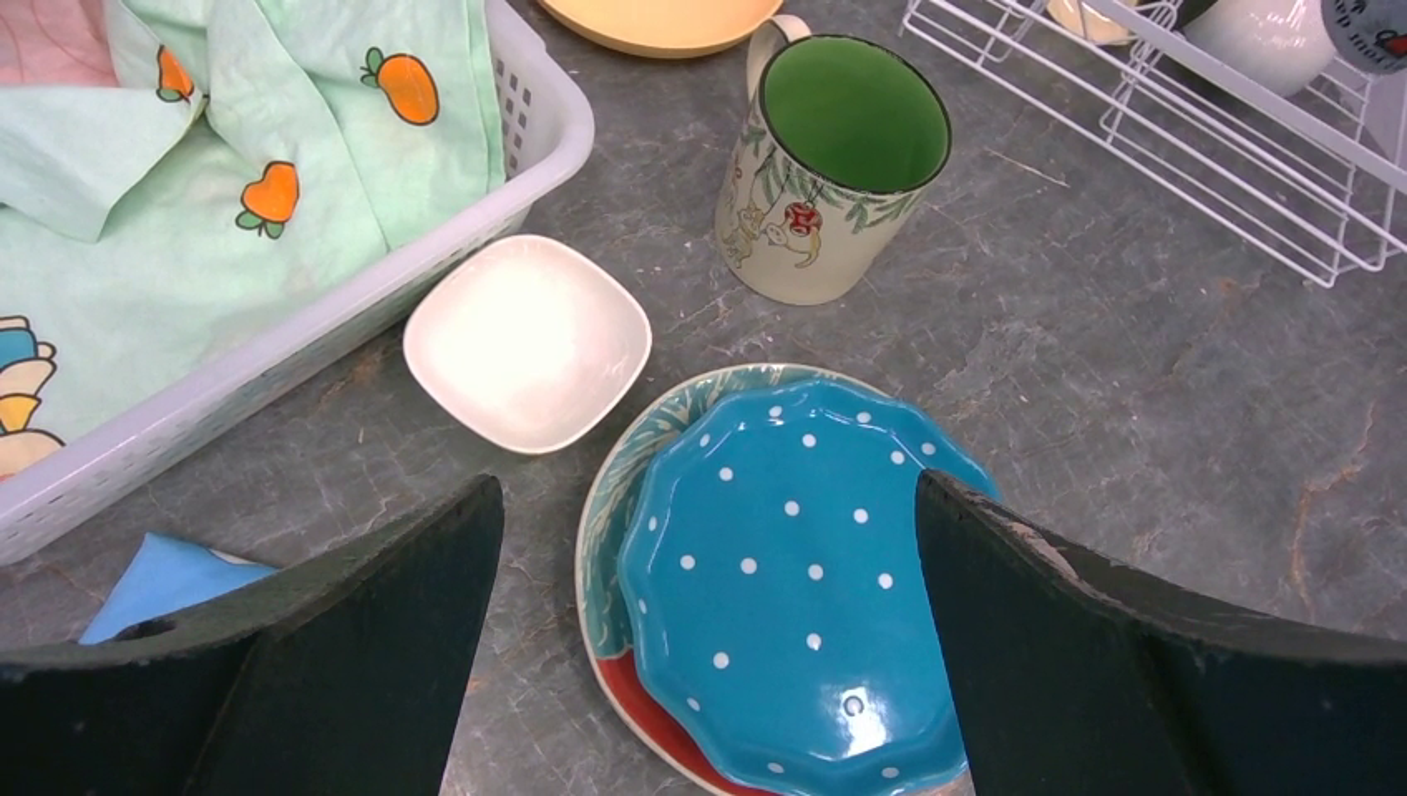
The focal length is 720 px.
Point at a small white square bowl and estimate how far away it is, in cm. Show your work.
Pixel: (530, 327)
Edges: (455, 415), (601, 270)
Size in the image = sqrt((601 - 455)**2 + (415 - 270)**2) = 206 px
Physical size ~ 10.1 cm
Depth = focal length * physical size / size in the image = 720 * 10.1 / 206 = 35.3 cm
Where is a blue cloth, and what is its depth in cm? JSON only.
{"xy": [178, 576], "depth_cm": 30.2}
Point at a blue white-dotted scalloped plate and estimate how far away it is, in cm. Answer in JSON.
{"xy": [788, 655], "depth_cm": 33.0}
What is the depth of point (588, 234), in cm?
42.3
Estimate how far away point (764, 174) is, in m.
0.357
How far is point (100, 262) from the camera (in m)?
0.330
